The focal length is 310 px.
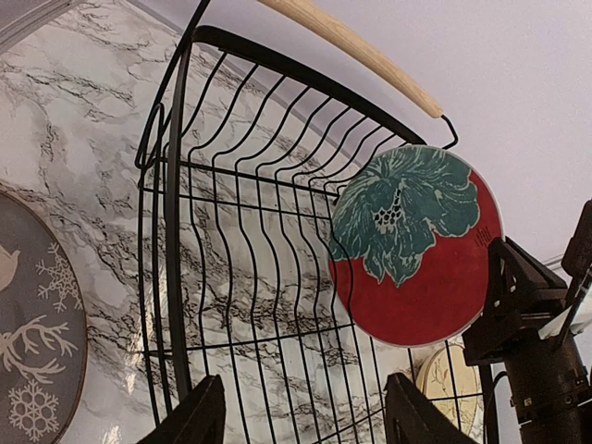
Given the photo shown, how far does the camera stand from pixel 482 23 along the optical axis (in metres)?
0.31

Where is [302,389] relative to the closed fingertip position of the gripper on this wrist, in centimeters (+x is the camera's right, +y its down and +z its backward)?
(-0.1, 11.7, -20.8)

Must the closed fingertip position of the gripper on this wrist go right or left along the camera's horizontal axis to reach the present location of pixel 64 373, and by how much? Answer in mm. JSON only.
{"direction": "left", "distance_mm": 167}

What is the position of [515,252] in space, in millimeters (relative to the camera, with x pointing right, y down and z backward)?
(178, 19, -218)

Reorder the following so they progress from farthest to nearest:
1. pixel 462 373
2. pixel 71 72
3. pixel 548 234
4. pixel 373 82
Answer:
pixel 548 234 → pixel 462 373 → pixel 373 82 → pixel 71 72

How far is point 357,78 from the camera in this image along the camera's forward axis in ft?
1.41

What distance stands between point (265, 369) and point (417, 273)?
18.4 centimetres

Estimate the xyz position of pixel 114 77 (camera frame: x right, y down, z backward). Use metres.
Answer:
(-0.211, -0.170, -0.280)

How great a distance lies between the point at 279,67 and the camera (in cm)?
21.5

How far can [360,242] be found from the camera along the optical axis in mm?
370

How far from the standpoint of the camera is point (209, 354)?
0.26 meters

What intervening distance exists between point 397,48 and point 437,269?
1.010 feet

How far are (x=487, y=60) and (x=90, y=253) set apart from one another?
1.756 feet

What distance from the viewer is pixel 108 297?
0.708 feet

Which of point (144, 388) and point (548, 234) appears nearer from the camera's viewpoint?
point (144, 388)

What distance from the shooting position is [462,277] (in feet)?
0.88

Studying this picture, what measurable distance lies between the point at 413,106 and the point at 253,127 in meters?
0.26

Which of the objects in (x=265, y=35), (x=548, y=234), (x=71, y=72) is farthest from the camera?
(x=548, y=234)

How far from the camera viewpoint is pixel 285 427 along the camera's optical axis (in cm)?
27.1

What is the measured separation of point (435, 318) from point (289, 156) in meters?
0.28

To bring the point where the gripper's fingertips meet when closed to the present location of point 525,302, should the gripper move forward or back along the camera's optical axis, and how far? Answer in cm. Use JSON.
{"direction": "forward", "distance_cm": 7.9}

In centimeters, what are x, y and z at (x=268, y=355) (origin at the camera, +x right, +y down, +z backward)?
(-3.3, 12.6, -29.3)

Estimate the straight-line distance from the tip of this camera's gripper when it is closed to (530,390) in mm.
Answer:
165

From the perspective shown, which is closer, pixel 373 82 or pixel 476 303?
pixel 476 303

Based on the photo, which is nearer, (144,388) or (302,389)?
(144,388)

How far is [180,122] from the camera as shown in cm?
13.5

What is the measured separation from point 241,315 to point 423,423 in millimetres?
249
